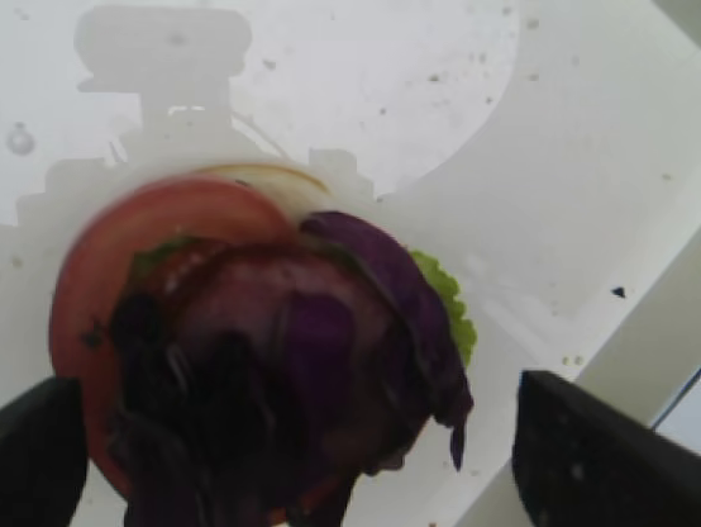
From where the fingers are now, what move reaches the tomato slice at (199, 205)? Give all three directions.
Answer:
left 2 cm; up 4 cm; forward 3 cm
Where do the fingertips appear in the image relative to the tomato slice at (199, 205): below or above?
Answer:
below
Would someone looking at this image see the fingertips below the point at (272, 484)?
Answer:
no
